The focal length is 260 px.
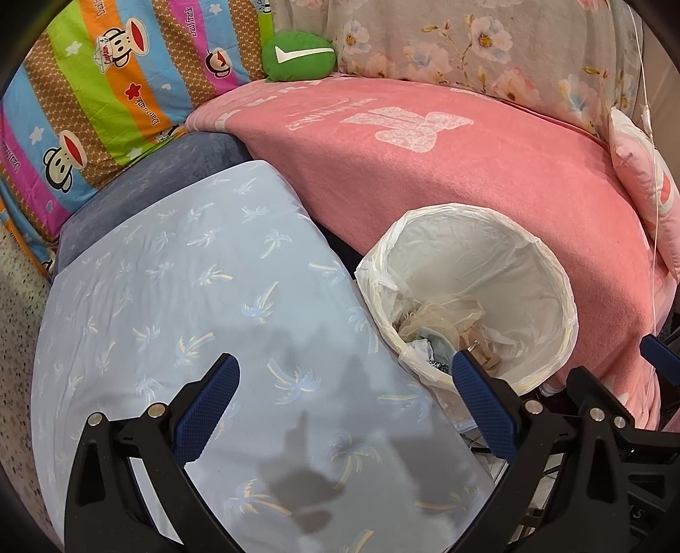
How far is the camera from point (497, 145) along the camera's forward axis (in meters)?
0.40

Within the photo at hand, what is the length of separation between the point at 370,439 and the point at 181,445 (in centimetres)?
16.0

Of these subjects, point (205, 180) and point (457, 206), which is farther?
point (205, 180)

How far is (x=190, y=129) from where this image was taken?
807 millimetres

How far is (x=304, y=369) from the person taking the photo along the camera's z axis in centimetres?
22.1

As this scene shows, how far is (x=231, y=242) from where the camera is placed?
1.094ft

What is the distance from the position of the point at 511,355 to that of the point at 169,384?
437 millimetres

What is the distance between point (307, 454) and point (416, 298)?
320 mm

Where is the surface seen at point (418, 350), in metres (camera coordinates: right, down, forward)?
(0.110, 0.109, 0.374)

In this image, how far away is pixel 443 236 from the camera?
0.35 meters

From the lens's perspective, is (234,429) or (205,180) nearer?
(234,429)

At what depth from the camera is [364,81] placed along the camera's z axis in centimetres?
78.1

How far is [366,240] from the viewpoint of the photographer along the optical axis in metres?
0.51

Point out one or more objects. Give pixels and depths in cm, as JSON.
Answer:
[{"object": "blue tabletop", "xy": [191, 297], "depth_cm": 27.8}]

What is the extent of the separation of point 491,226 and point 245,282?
0.33 meters

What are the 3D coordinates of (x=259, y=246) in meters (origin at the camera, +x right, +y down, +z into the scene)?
(-0.111, -0.041, 0.323)

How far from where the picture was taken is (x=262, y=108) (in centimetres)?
63.8

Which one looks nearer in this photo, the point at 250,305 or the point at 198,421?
the point at 198,421
